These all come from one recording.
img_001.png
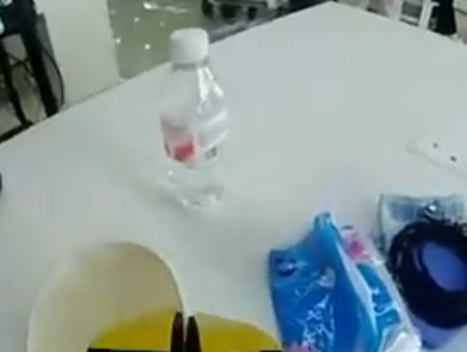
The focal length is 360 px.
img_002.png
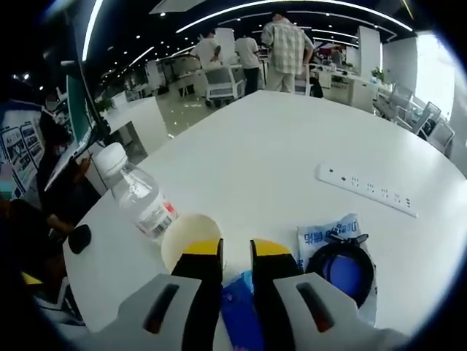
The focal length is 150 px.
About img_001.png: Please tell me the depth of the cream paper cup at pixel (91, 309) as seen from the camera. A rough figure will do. 137 mm
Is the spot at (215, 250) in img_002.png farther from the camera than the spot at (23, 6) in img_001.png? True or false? false
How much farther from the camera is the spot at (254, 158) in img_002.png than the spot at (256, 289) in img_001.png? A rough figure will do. 50 mm
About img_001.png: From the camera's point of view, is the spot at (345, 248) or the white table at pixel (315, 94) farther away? the white table at pixel (315, 94)
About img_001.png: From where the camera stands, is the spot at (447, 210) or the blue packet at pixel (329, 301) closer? the blue packet at pixel (329, 301)
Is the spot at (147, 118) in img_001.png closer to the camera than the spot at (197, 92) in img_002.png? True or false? true
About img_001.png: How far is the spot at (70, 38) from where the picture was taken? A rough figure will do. 1709 mm
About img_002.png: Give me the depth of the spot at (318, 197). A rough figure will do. 245 mm
